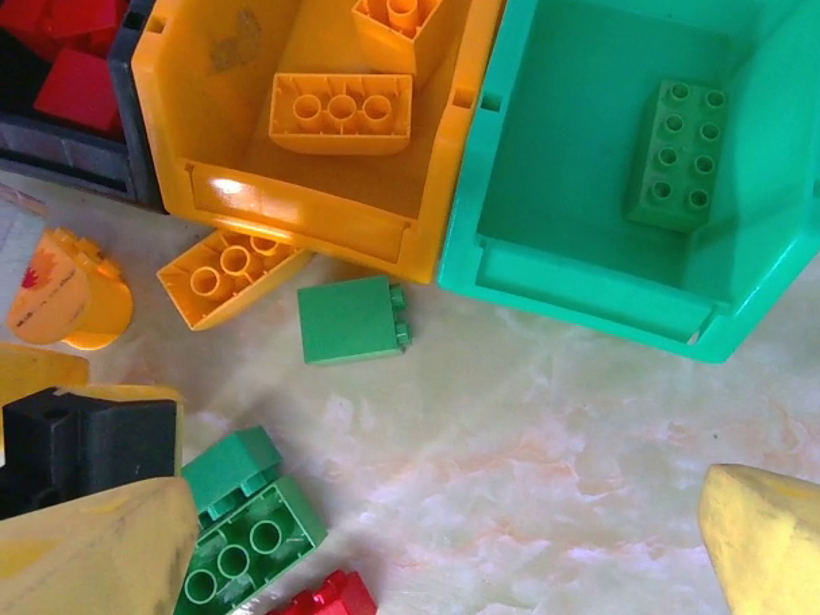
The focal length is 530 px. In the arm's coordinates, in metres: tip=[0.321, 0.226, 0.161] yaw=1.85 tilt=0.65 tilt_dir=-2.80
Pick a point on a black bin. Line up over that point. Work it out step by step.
Black bin: pixel (56, 149)
Going straight down, the gripper lands at: (461, 441)
Gap right in the image ~ -0.170 m
Gap up in the image ~ 0.128 m
Image right, in the arm's axes = (cos(yaw), sin(yaw)) = (cos(1.85), sin(1.85)) = (-0.276, 0.961)
Image up, in the arm's axes = (-sin(yaw), cos(yaw)) = (-0.961, -0.276)
Move = gap right * image right + gap up * image up = -0.170 * (-0.276, 0.961) + 0.128 * (-0.961, -0.276) = (-0.076, -0.199) m
Goal = tip + move = (0.321, 0.226) + (-0.076, -0.199) = (0.245, 0.027) m
Length of the move = sqrt((-0.076)**2 + (-0.199)**2) = 0.213 m
Lined up to begin with (within 0.02 m)? 0.213 >= 0.02, so no
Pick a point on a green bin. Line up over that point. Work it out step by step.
Green bin: pixel (581, 284)
Going straight down, the gripper lands at: (461, 441)
Gap right in the image ~ 0.050 m
Gap up in the image ~ 0.061 m
Image right, in the arm's axes = (cos(yaw), sin(yaw)) = (cos(1.85), sin(1.85)) = (-0.276, 0.961)
Image up, in the arm's axes = (-sin(yaw), cos(yaw)) = (-0.961, -0.276)
Move = gap right * image right + gap up * image up = 0.050 * (-0.276, 0.961) + 0.061 * (-0.961, -0.276) = (-0.072, 0.031) m
Goal = tip + move = (0.321, 0.226) + (-0.072, 0.031) = (0.249, 0.257) m
Length of the move = sqrt((-0.072)**2 + 0.031**2) = 0.078 m
Lined up to begin with (within 0.02 m)? 0.078 >= 0.02, so no
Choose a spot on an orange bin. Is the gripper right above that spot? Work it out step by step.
Orange bin: pixel (297, 211)
Going straight down, the gripper lands at: (461, 441)
Gap right in the image ~ -0.062 m
Gap up in the image ~ 0.095 m
Image right, in the arm's axes = (cos(yaw), sin(yaw)) = (cos(1.85), sin(1.85)) = (-0.276, 0.961)
Image up, in the arm's axes = (-sin(yaw), cos(yaw)) = (-0.961, -0.276)
Move = gap right * image right + gap up * image up = -0.062 * (-0.276, 0.961) + 0.095 * (-0.961, -0.276) = (-0.074, -0.086) m
Goal = tip + move = (0.321, 0.226) + (-0.074, -0.086) = (0.247, 0.140) m
Length of the move = sqrt((-0.074)**2 + (-0.086)**2) = 0.113 m
Lined up (within 0.02 m)? 0.113 >= 0.02, so no
